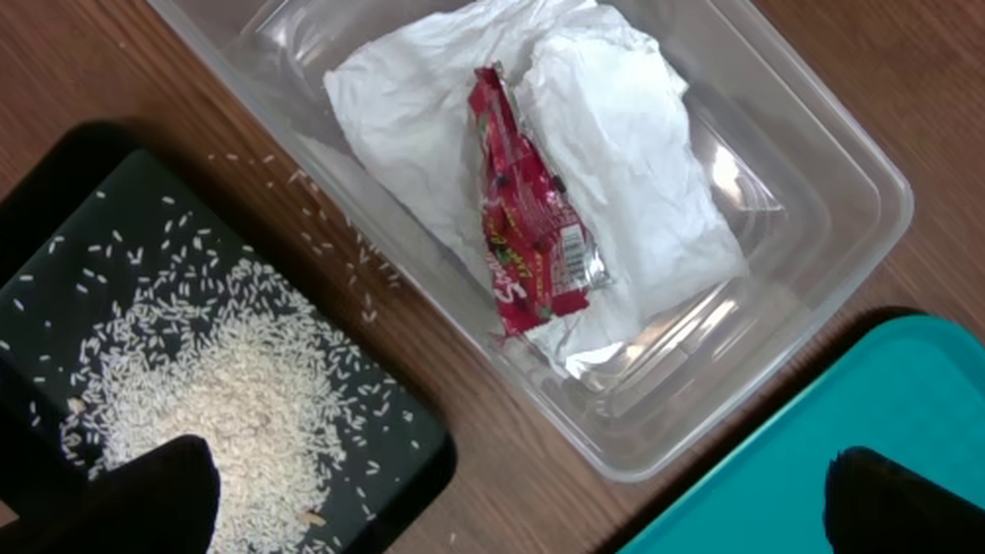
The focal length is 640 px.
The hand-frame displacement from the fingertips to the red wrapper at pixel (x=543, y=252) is 0.009 meters to the right, 0.072 meters down and 0.219 meters forward.
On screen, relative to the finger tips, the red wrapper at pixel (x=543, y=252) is higher.
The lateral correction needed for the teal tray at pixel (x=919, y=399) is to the right.
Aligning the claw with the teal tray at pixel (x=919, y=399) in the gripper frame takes 0.237 meters to the right and 0.178 meters down.
